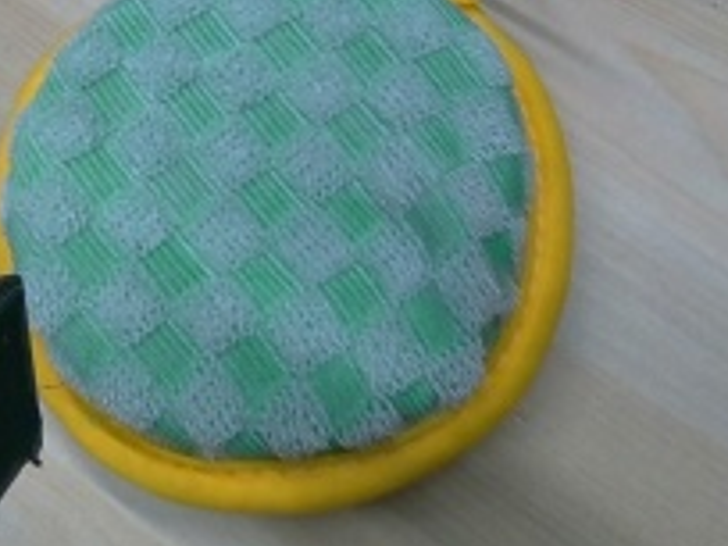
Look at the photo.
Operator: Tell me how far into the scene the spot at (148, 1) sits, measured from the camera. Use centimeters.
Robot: Roughly 15.3 cm.
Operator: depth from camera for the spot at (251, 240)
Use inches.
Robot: Roughly 5.6 in.
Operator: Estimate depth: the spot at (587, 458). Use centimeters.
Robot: Roughly 16.1 cm.
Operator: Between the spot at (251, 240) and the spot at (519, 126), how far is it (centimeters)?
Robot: Roughly 5.5 cm.
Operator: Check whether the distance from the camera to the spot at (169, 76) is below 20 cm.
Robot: Yep.
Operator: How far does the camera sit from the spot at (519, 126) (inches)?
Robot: Roughly 5.9 in.
